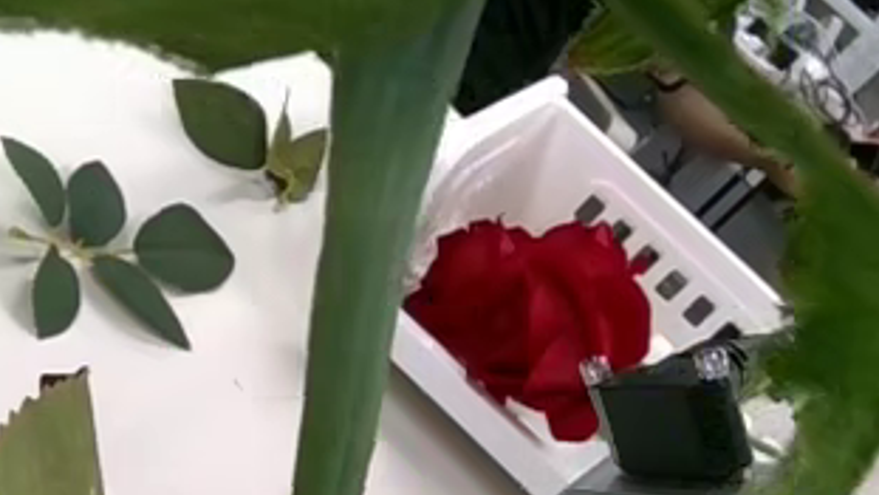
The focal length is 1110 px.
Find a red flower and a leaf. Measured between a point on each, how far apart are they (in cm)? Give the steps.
Red flower: at (515, 315), depth: about 55.2 cm
Leaf: at (176, 244), depth: about 54.7 cm
Difference in the image plane: about 17.1 cm
Depth difference = 55.2 - 54.7 = 0.5 cm
Total distance = sqrt(difference in the image plane^2 + depth difference^2) = sqrt(17.1^2 + 0.5^2) = 17.1 cm
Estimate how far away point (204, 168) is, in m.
0.638
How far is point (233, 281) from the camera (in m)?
0.573
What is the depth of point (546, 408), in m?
0.556
